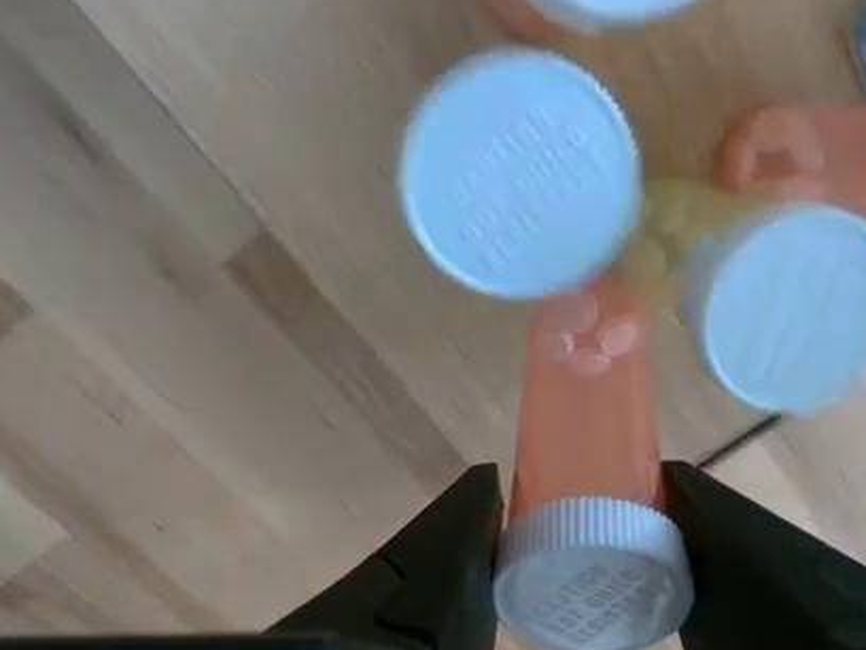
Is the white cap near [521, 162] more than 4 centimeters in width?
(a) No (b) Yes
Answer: (a)
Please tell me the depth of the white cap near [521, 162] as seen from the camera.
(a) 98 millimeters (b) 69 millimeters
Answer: (b)
